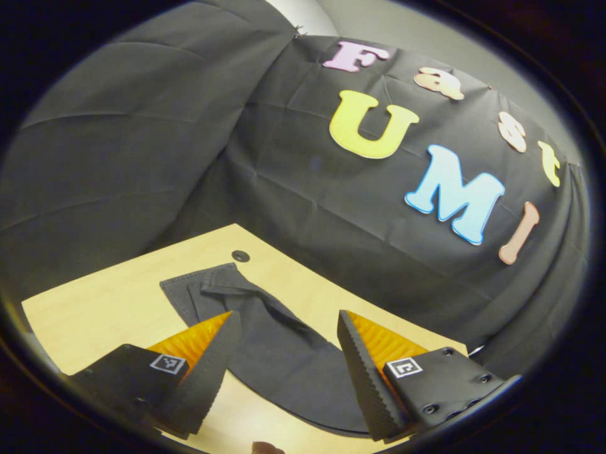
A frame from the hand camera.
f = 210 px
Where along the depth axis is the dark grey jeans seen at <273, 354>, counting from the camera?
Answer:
31.1 cm
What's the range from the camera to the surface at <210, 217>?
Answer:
116.1 cm
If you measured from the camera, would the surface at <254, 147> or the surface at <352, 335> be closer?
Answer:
the surface at <352, 335>
